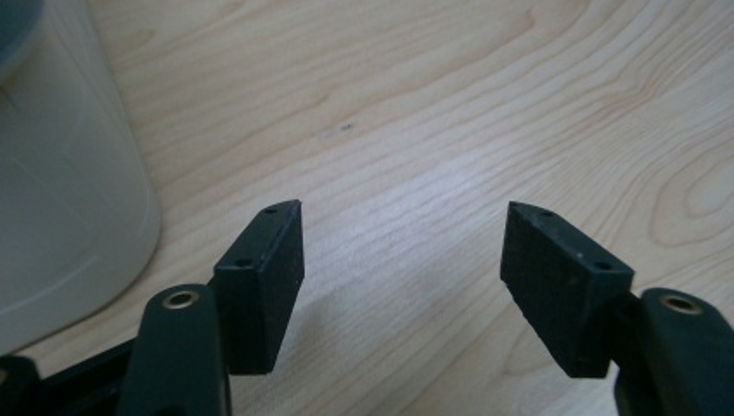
In this picture, how far from the camera is the spot at (630, 226)? Give it in cm. No need to be exact. -> 14 centimetres
I'd like the distance from the camera to the spot at (158, 380). Give it in cm. No need to be exact. -> 5 centimetres
What's the z-distance of the spot at (650, 26) from the camera? Give it in cm. No need to be exact. -> 21 centimetres
Out of the spot at (359, 184) and the spot at (196, 54), which is closer in? -> the spot at (359, 184)
